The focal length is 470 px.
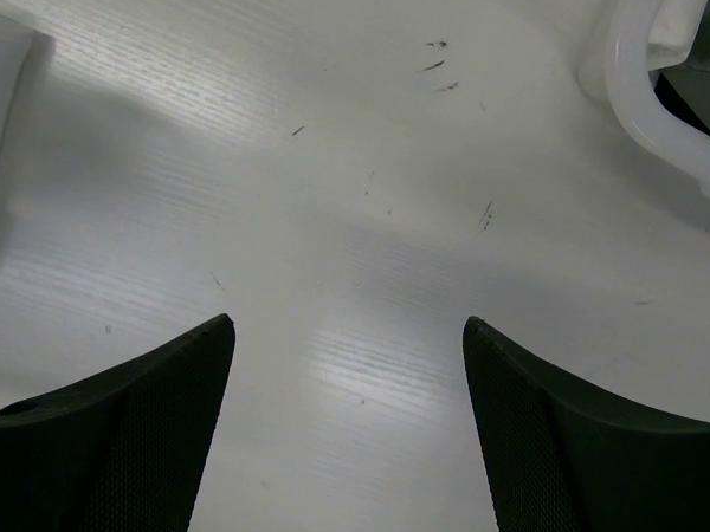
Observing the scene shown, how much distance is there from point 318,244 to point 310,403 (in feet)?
0.340

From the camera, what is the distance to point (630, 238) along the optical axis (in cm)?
27.6

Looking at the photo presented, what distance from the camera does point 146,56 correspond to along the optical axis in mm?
237

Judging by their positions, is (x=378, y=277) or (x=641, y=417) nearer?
(x=641, y=417)

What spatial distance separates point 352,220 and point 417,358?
9.7cm

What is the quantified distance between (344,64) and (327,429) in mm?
220

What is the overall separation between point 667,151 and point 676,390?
0.220 meters

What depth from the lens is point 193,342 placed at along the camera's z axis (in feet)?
0.383

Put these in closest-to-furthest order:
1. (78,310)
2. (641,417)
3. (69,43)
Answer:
1. (641,417)
2. (69,43)
3. (78,310)

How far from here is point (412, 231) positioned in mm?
268

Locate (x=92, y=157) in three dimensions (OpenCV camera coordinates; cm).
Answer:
(-13.9, -5.8, 24.8)

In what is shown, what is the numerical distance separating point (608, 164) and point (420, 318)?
5.58 inches

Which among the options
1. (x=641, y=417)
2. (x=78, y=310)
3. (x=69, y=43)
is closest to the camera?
(x=641, y=417)

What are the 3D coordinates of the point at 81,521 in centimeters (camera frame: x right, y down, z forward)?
(-4.3, 4.0, 7.3)

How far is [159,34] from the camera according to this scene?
234 mm

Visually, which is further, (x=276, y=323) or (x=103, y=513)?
(x=276, y=323)

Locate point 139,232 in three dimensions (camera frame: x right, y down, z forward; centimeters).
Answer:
(-12.0, -1.9, 26.0)

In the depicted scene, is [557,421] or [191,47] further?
[191,47]

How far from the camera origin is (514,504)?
9.7cm

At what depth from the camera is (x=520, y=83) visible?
250mm

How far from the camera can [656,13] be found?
14.9cm

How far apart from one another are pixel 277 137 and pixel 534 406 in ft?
0.673

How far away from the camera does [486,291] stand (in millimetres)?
280
